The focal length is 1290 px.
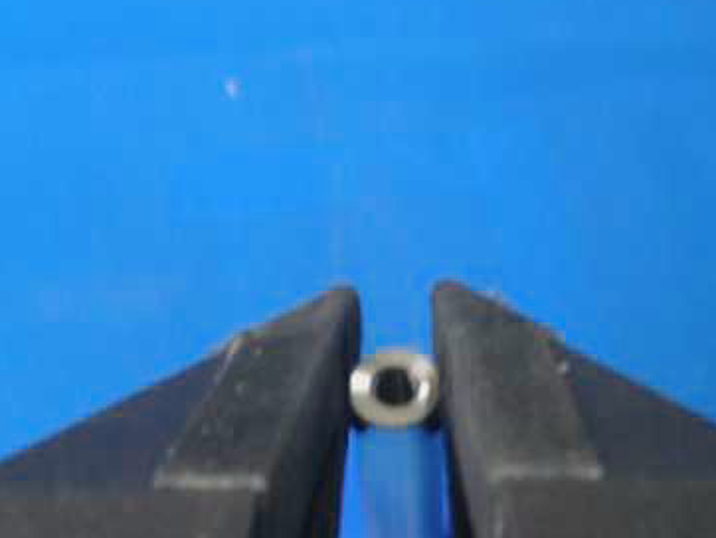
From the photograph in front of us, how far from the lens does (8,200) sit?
260 millimetres

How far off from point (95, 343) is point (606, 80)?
0.121 m

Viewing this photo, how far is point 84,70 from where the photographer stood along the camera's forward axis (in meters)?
0.278

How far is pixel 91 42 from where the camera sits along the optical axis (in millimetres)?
282

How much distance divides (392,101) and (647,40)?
0.059 meters

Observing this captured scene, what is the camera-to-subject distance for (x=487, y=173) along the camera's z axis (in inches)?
10.36

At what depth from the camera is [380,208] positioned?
0.849 feet

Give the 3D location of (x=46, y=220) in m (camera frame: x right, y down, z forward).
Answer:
(-0.062, -0.010, 0.257)

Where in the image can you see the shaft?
(394, 388)

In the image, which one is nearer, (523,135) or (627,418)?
(627,418)

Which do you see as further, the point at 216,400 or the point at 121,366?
the point at 121,366

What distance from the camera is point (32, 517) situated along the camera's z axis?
0.302 ft

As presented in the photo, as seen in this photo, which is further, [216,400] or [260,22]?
[260,22]

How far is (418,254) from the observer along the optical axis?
0.254 metres

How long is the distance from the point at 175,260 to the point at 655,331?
0.309ft

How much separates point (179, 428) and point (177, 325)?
0.137 metres

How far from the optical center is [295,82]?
0.902ft

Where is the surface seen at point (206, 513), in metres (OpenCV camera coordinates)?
(-0.011, 0.018, 0.094)
